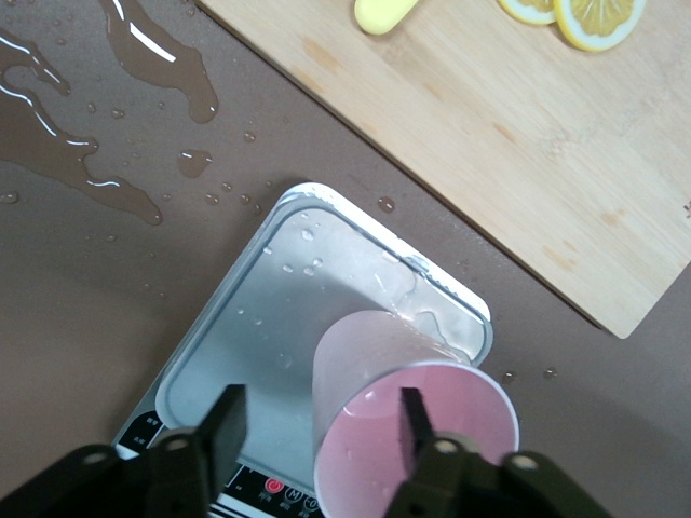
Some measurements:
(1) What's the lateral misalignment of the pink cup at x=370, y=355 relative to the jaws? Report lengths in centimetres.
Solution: right by 1.8 centimetres
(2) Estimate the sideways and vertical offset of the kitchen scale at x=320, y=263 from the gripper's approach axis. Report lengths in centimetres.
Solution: left by 0.4 centimetres and up by 5.8 centimetres
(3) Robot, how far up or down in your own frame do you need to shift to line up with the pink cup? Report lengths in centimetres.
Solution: up by 2.9 centimetres
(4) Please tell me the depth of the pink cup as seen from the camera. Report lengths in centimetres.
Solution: ~15.5 centimetres
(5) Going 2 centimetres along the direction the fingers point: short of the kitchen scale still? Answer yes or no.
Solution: yes
